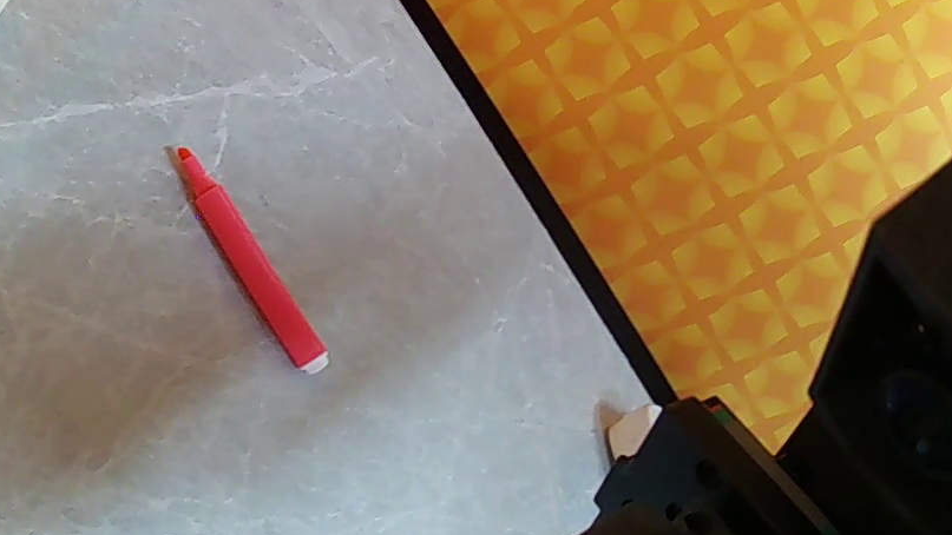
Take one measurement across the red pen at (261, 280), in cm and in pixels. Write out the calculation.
True size ≈ 12.5 cm
Edges: (177, 149), (319, 371)
Size in pixels = √((319 - 177)² + (371 - 149)²) = 264 px
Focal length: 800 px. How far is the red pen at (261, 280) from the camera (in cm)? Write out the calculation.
Depth = focal length · true size / size in pixels = 800 · 12.5 / 264 = 37.9 cm
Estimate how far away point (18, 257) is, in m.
0.261
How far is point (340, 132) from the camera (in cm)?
49.6
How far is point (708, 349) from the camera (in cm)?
76.6
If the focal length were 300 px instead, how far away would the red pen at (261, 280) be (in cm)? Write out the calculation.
Depth = focal length · true size / size in pixels = 300 · 12.5 / 264 = 14.2 cm
